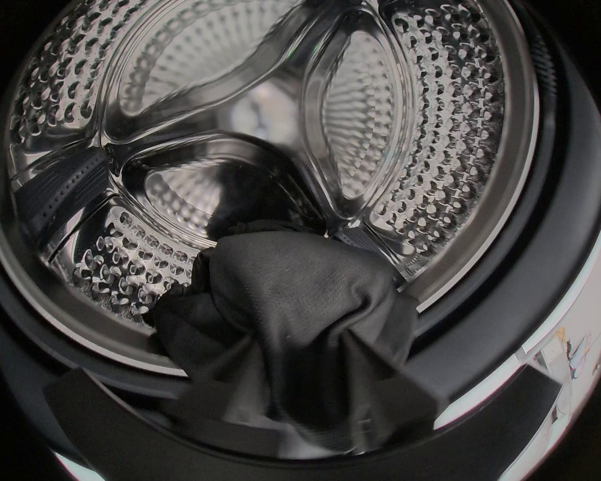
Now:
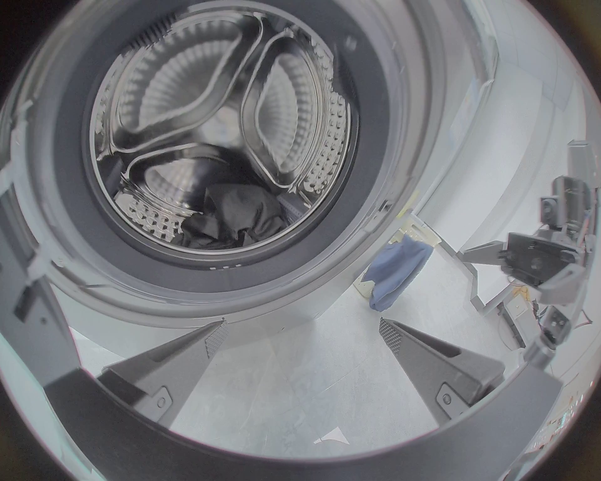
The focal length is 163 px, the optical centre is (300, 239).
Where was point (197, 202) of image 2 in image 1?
[219, 228]
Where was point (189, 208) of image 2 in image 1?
[206, 236]
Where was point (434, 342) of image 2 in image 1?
on the gripper
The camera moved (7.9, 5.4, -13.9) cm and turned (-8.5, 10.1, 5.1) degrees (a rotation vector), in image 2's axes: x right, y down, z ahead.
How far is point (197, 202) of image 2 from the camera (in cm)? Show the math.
In image 1: (219, 228)
Lens distortion: too large to triangulate
Depth ~ 34.0 cm
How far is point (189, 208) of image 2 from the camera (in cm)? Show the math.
In image 1: (206, 236)
Lens distortion: too large to triangulate
Depth ~ 33.5 cm
